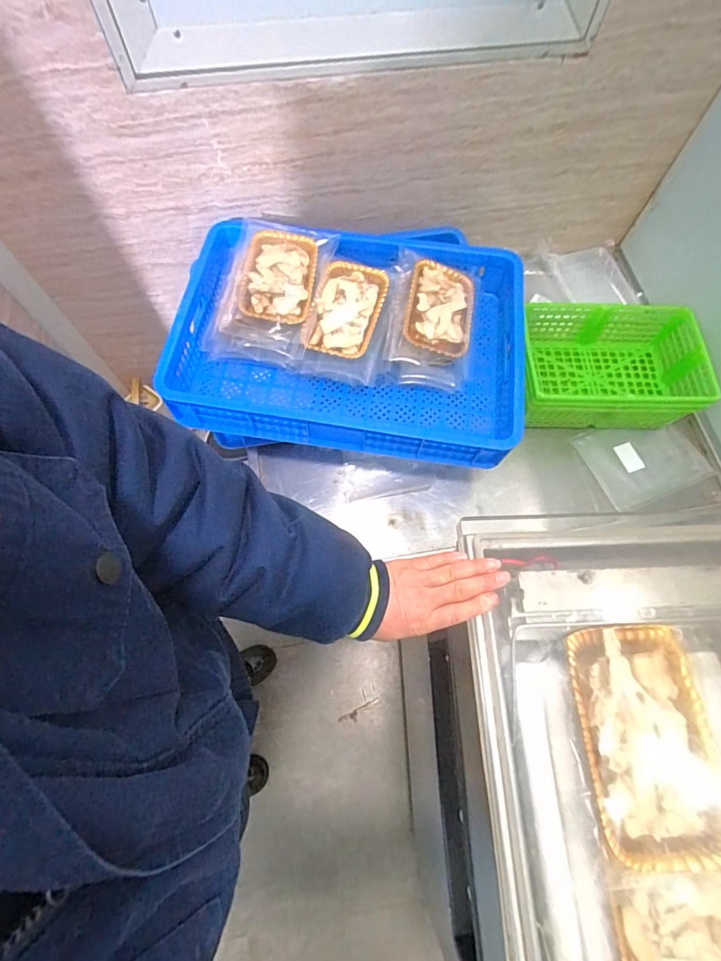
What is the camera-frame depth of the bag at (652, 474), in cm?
92.1
